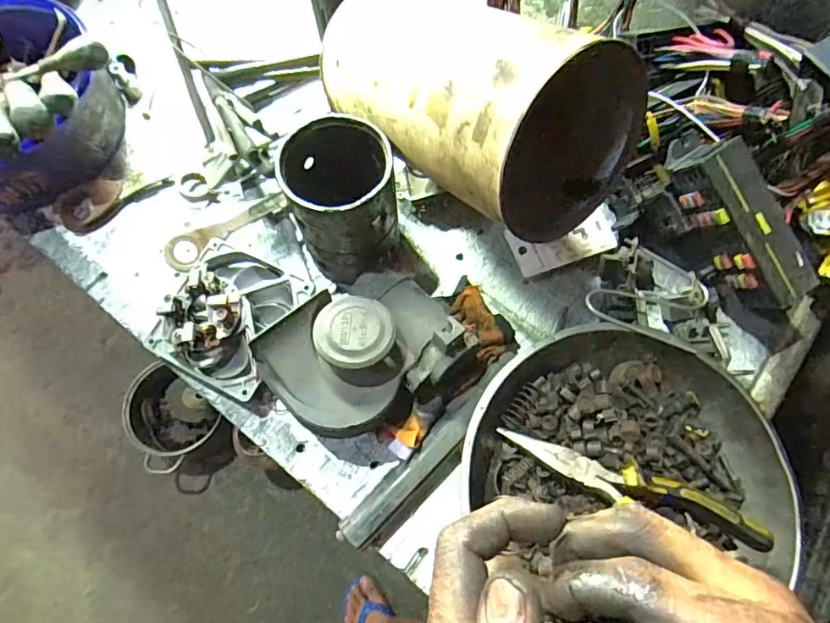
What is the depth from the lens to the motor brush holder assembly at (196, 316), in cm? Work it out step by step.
Edge pixels: (172, 297), (236, 352)
Physical size parallel to the image plane ≈ 7.5 cm
Size in the image = √((236 − 172)² + (352 − 297)²) = 84 px
Focal length ≈ 510 px
Distance = focal length × physical size ÷ size in the image = 510 × 7.5 ÷ 84 = 45.5 cm
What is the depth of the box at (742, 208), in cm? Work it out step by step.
Edge pixels: (695, 148), (816, 285)
Physical size parallel to the image plane ≈ 14.9 cm
Size in the image = √((816 − 695)² + (285 − 148)²) = 183 px
Distance = focal length × physical size ÷ size in the image = 510 × 14.9 ÷ 183 = 41.5 cm
